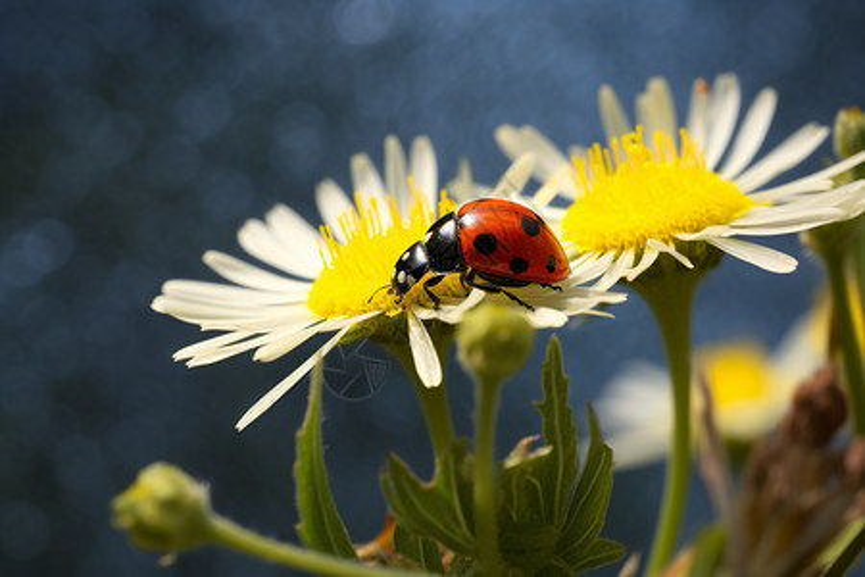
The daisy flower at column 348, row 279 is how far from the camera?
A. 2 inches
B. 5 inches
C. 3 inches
C
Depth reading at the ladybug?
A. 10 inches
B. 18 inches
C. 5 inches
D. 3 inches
D
